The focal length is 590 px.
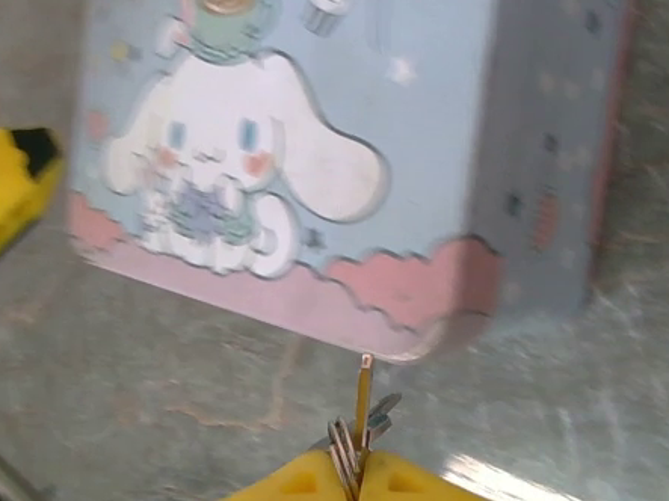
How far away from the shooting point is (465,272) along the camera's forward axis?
111mm

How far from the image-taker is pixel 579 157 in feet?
0.477

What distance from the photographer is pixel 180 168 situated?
0.573 ft

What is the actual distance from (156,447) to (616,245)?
0.263 meters

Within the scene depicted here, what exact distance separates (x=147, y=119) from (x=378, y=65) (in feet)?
0.314

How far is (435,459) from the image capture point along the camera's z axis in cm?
19.7

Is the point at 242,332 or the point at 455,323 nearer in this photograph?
the point at 455,323

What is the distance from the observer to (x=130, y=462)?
0.342 meters

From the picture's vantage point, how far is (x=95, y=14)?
8.58 inches

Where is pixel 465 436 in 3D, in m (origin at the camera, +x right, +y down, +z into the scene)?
(0.043, 0.061, 0.189)

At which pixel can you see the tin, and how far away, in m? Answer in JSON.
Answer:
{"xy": [323, 56], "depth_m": 0.134}

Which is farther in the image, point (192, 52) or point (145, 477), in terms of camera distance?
point (145, 477)

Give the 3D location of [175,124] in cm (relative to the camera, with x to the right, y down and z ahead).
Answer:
(-4.7, -3.7, 17.7)

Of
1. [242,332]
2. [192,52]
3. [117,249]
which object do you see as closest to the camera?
[192,52]

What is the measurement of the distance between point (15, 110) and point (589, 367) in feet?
1.618

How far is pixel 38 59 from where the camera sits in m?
0.463

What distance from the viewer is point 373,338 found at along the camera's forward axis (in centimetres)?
12.1

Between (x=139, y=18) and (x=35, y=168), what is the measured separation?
0.257 ft
